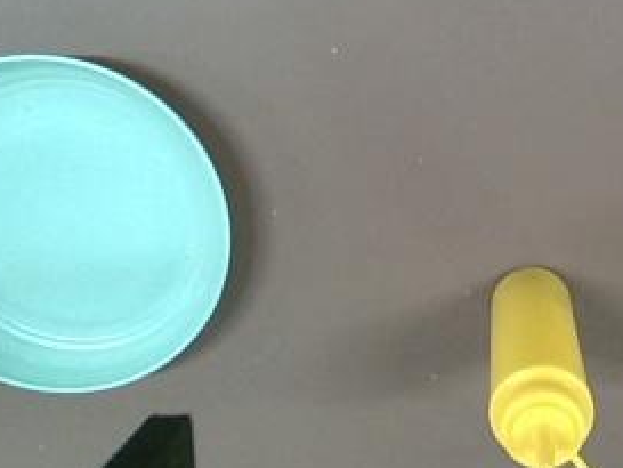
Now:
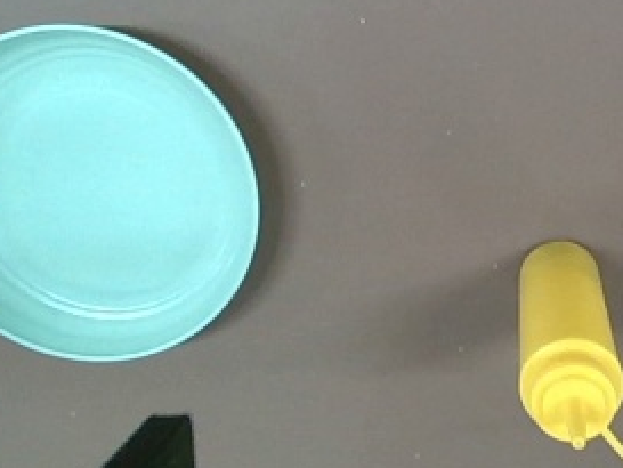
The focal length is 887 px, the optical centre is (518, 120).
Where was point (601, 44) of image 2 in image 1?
[570, 72]
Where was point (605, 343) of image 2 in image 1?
[575, 370]
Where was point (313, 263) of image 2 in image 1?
[285, 291]
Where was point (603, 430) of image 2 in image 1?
[573, 457]
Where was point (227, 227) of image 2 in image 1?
[198, 256]
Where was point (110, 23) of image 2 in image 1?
[81, 53]
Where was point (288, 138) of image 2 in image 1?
[260, 166]
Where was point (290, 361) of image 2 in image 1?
[262, 390]
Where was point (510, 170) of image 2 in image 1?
[481, 197]
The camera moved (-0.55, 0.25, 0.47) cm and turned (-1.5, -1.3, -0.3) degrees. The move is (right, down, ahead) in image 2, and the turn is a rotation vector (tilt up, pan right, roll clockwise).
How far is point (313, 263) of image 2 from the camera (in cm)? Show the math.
Match in image 1: (285, 291)
Lens distortion: small
Without the rotation = (285, 291) rotated by (1.5, 1.3, 0.3) degrees = (307, 265)
Shift in x = 307 - 313 = -6 px, too small to triangulate
Depth by eye ≈ 52.9 cm
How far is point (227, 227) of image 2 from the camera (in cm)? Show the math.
Match in image 1: (198, 256)
Lens distortion: small
Without the rotation = (198, 256) rotated by (1.5, 1.3, 0.3) degrees = (221, 230)
Shift in x = 221 - 227 = -6 px, too small to triangulate
Depth by eye ≈ 51.2 cm
